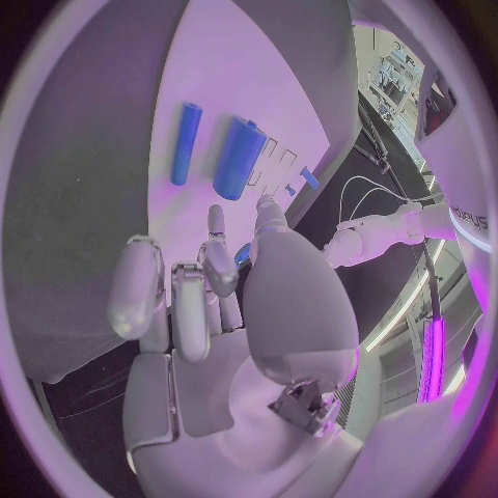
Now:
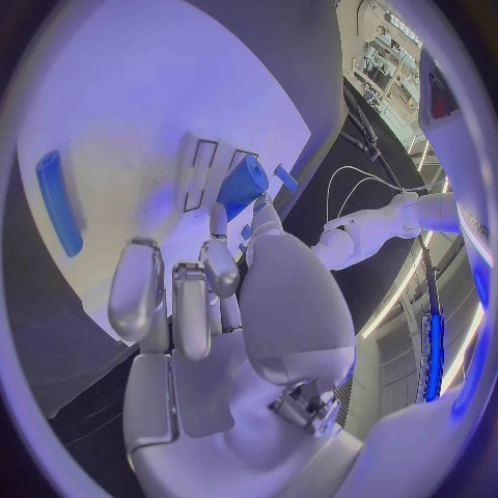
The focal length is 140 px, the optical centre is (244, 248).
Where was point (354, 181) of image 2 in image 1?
[364, 190]
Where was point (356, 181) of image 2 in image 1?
[366, 190]
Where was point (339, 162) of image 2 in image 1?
[352, 172]
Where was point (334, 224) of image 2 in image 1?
[346, 225]
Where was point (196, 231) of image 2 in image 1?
[242, 206]
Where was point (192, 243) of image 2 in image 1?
[237, 216]
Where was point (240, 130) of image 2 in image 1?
[286, 135]
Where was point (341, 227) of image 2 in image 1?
[352, 228]
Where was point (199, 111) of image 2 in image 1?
[269, 118]
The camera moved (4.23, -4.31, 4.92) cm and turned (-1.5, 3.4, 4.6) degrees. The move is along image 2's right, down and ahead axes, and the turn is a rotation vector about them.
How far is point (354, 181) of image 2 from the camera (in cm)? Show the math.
Same point in image 1: (364, 190)
Lens distortion: too large to triangulate
Depth ≈ 53.2 cm
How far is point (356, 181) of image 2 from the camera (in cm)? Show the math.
Same point in image 1: (366, 190)
Lens distortion: too large to triangulate
Depth ≈ 52.7 cm
